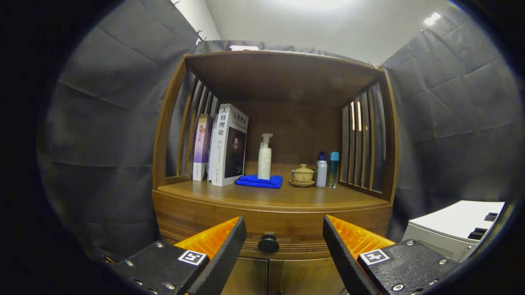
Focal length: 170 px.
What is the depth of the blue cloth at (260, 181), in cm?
53.6
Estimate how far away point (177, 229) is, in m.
0.27
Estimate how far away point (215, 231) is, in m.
0.11
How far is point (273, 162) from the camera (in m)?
0.66
